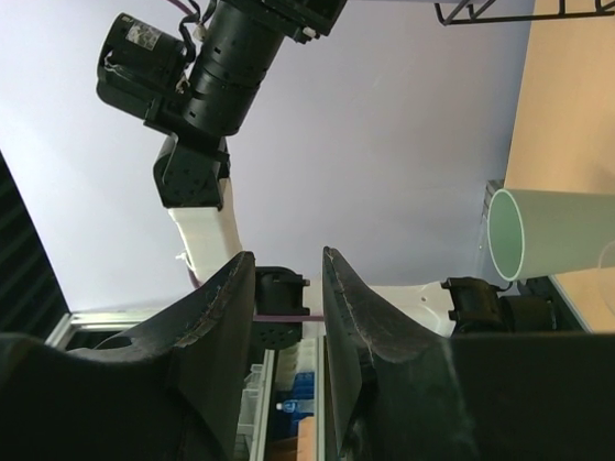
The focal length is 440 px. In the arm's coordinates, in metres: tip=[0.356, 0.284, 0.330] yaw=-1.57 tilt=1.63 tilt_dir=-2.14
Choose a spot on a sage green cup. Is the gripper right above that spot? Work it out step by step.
Sage green cup: pixel (541, 232)
Going straight down, the gripper lands: right of the picture
Gap right in the picture ≈ 0.219 m (measured in the arm's xy plane; from this camera angle, the point appears left of the landing spot)
Gap up in the picture ≈ 0.076 m
Picture right, in the arm's axes = (cos(yaw), sin(yaw)) = (cos(-1.57), sin(-1.57)) = (0.001, -1.000)
Picture up, in the arm's axes = (-sin(yaw), cos(yaw)) = (1.000, 0.001)
Move = gap right × picture right + gap up × picture up = 0.219 × (0.001, -1.000) + 0.076 × (1.000, 0.001) = (0.076, -0.219) m
Goal = tip + move = (0.356, 0.284) + (0.076, -0.219) = (0.432, 0.065) m
Length of the move = √(0.076² + (-0.219)²) = 0.232 m
Lined up (within 0.02 m)? 0.232 ≥ 0.02, so no
